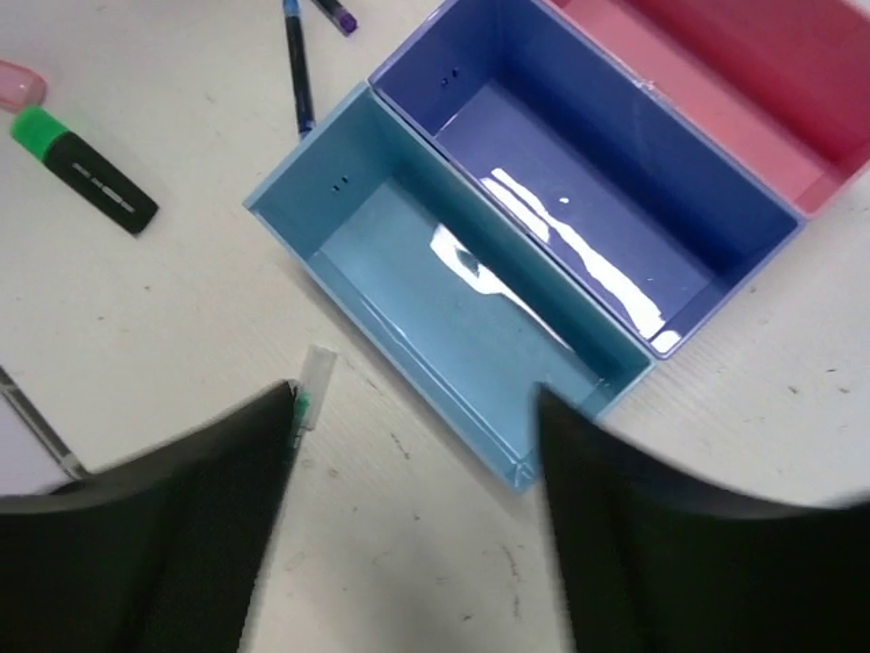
- Does the TCP fall short of the pink tray at (768, 74) after 400 mm along its heading?
- no
- Please say distance from gripper finger tip until the green-ended pen at (37, 129). In millimeters, please.
- The fingertips are 320 mm from the green-ended pen at (37, 129).
- Distance, please: fingertips to the light blue plastic tray at (432, 272). In millimeters, please.
- The fingertips are 144 mm from the light blue plastic tray at (432, 272).
- How far to the left or right of where the gripper is pointing is the pink tray at (768, 74) in millimeters?
- Looks like 163 mm to the right.
